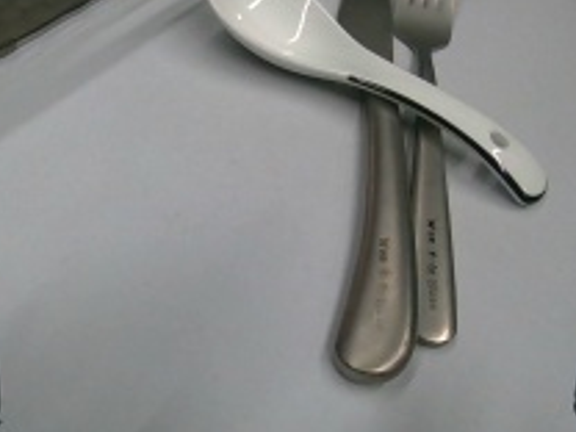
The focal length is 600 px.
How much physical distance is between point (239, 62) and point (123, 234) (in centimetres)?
8.8

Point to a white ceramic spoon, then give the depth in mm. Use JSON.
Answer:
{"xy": [339, 42], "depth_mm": 214}

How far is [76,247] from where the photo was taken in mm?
152

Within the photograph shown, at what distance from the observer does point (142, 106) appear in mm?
193

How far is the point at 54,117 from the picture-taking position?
0.603 ft

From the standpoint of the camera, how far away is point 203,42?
0.727ft

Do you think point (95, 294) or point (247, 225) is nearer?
point (95, 294)

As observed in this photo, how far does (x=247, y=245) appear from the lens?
0.162 meters

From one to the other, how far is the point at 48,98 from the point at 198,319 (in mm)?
95

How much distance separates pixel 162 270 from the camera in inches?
5.99

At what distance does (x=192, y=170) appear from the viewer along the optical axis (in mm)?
178

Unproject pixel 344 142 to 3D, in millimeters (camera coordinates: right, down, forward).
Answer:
(18, -23, 197)

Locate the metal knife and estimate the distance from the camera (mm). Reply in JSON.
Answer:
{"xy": [375, 203], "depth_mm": 173}

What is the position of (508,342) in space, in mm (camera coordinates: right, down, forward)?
(55, 32, 154)

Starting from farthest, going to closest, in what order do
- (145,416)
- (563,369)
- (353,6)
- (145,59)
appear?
(353,6) → (145,59) → (563,369) → (145,416)

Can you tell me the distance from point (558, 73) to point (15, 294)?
0.211 meters

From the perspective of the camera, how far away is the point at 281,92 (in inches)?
8.23

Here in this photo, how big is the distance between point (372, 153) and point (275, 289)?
5.8 cm

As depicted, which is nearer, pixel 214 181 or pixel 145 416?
pixel 145 416
